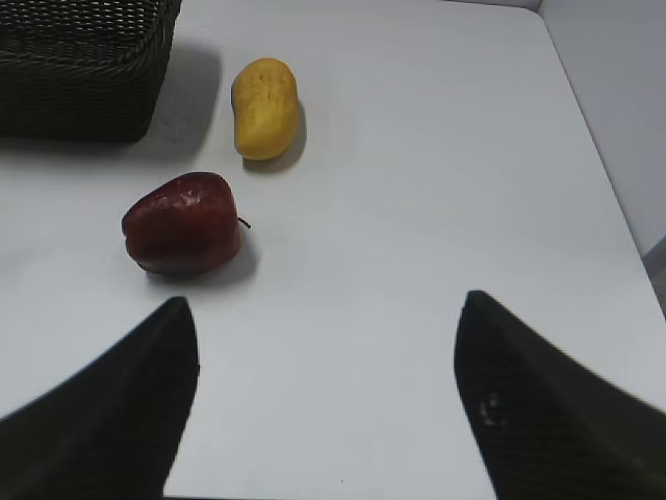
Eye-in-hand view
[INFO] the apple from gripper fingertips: 250 mm
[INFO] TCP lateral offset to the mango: left by 50 mm
